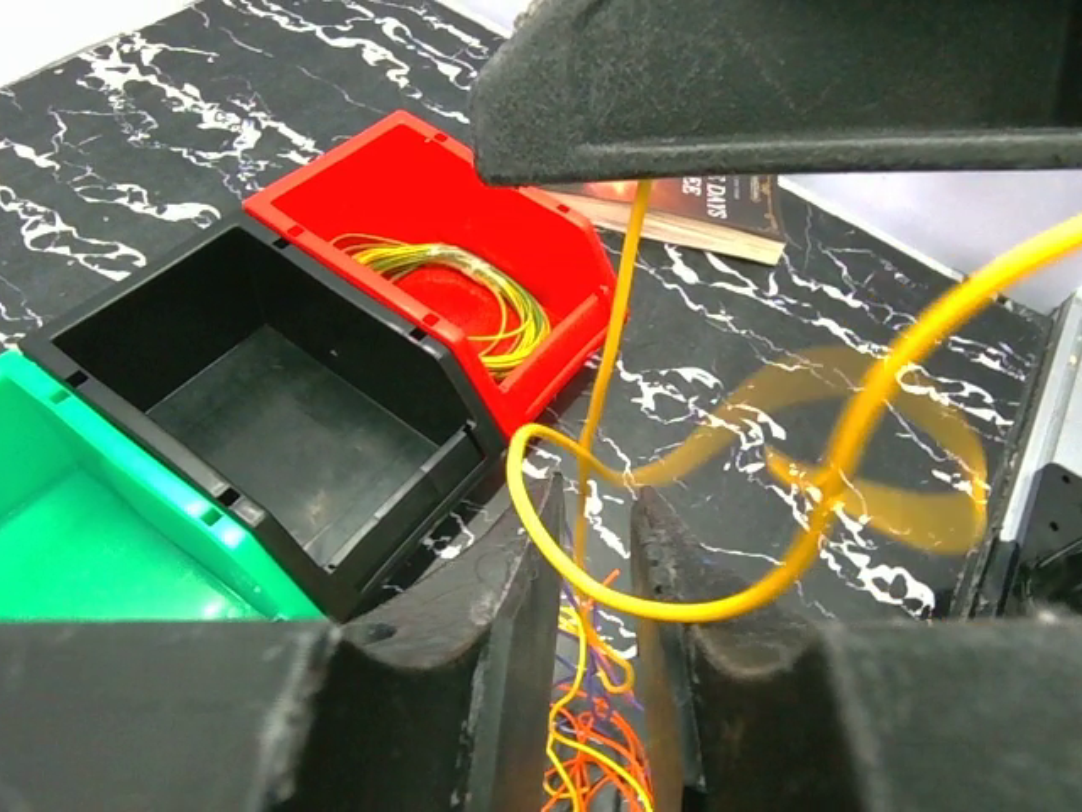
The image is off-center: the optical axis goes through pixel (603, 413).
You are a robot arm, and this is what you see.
Where is the book located with respect to the camera? Answer as x, y, z in inches, with axes x right, y down, z forward.
Answer: [3.1, -5.6, 20.8]
